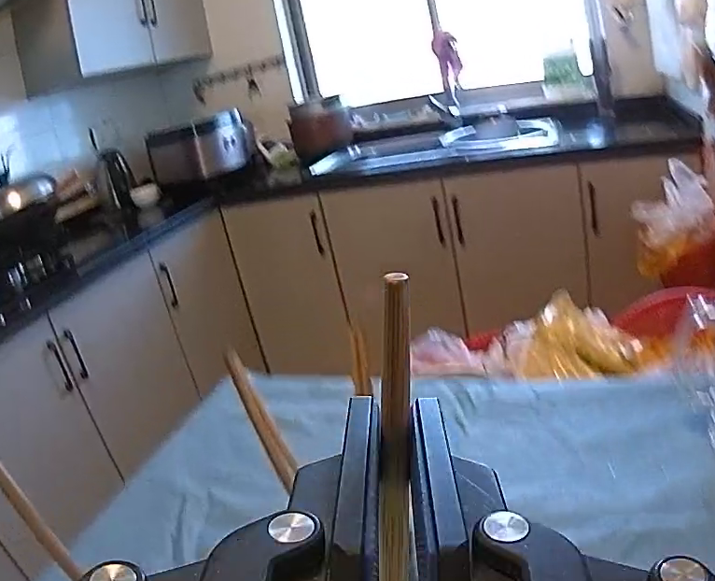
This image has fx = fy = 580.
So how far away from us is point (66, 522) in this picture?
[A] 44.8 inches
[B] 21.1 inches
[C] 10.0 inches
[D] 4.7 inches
[A] 44.8 inches
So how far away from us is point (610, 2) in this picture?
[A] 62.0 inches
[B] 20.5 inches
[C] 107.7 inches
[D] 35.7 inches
[A] 62.0 inches
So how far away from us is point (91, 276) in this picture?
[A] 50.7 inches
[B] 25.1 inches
[A] 50.7 inches
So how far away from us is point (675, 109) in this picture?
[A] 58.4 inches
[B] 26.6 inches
[A] 58.4 inches
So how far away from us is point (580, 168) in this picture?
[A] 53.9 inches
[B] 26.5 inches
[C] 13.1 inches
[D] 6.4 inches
[A] 53.9 inches
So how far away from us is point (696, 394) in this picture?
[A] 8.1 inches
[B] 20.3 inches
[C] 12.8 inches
[B] 20.3 inches
